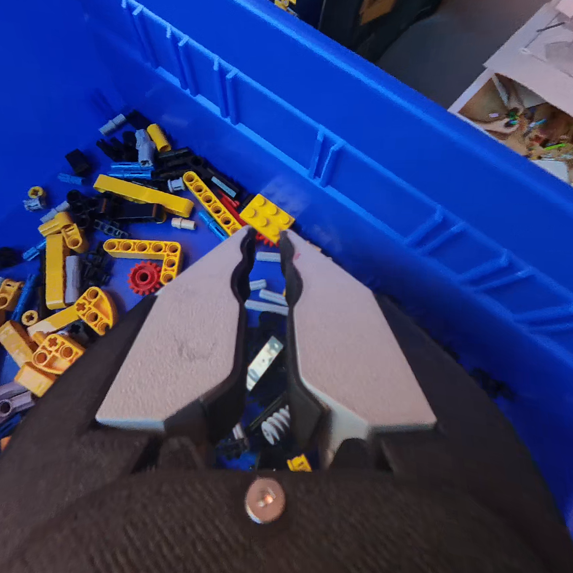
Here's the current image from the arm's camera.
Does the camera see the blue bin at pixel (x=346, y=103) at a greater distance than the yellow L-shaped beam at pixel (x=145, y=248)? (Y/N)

N

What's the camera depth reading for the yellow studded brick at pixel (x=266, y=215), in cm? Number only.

17.2

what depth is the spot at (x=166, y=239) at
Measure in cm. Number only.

17.8

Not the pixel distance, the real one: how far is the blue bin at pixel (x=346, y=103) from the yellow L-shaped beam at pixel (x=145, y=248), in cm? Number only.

12.5

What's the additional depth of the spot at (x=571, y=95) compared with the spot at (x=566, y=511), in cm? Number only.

2.7

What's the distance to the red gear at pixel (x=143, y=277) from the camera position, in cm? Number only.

17.0

